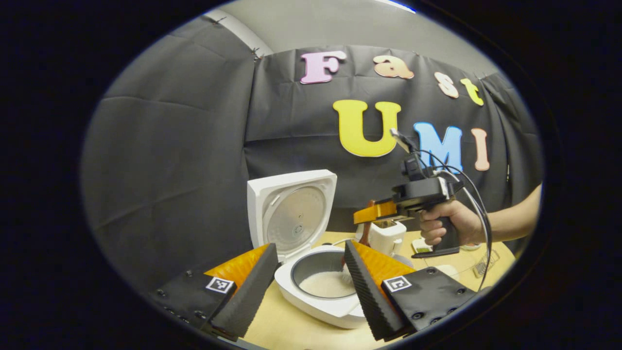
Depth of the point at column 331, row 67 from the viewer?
approx. 68.4 cm
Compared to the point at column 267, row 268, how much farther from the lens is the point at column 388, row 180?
approx. 64.0 cm
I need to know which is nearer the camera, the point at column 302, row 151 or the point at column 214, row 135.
the point at column 214, row 135
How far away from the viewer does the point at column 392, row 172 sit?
approx. 73.5 cm
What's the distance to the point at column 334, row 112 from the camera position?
approx. 72.8 cm
